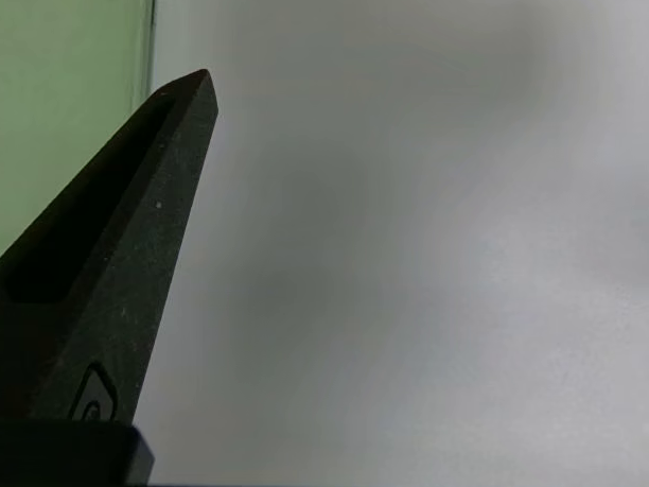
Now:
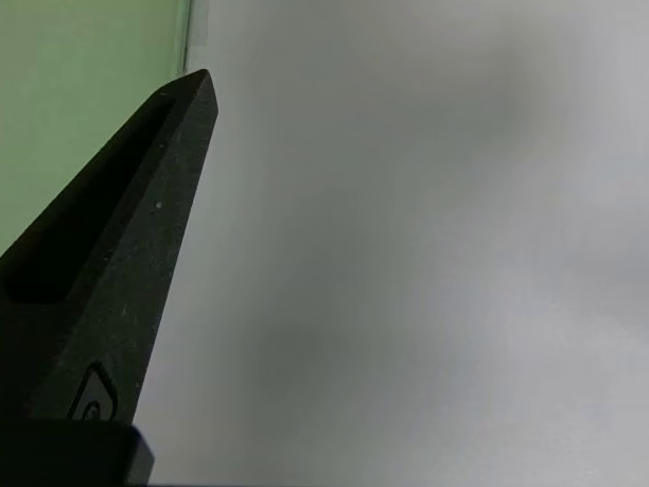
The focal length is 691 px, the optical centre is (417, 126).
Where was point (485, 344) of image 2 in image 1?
[476, 313]
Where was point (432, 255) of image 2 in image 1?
[421, 222]
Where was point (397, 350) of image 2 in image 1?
[385, 320]
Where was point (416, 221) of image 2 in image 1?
[404, 187]
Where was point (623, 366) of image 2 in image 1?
[619, 336]
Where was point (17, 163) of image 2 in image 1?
out of view
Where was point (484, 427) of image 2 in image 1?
[475, 396]
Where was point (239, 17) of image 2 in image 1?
out of view
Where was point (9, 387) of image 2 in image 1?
on the gripper
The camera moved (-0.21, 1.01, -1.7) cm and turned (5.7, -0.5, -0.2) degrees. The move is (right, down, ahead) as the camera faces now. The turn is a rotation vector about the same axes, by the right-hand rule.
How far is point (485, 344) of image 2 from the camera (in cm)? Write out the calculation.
Match in image 1: (476, 313)
Lens distortion: small
Corrected for the turn = (476, 313) rotated by (-5.7, 0.5, 0.2) degrees = (483, 389)
Shift in y = 389 − 344 = 45 px
Pixels from centre = 389 − 126 = 263 px
Depth = (focal length × move down − pixels from centre × move ahead) ÷ shift = (691 × 1.01 − 263 × (-1.7)) ÷ 45 = (697.91 − (-447.1)) ÷ 45 = 1145.01 ÷ 45 = 25.4 cm
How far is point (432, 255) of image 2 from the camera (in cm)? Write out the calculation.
Match in image 1: (421, 222)
Lens distortion: small
Corrected for the turn = (421, 222) rotated by (-5.7, 0.5, 0.2) degrees = (427, 293)
Shift in y = 293 − 255 = 38 px
Pixels from centre = 293 − 126 = 167 px
Depth = (focal length × move down − pixels from centre × move ahead) ÷ shift = (691 × 1.01 − 167 × (-1.7)) ÷ 38 = (697.91 − (-283.9)) ÷ 38 = 981.81 ÷ 38 = 25.8 cm
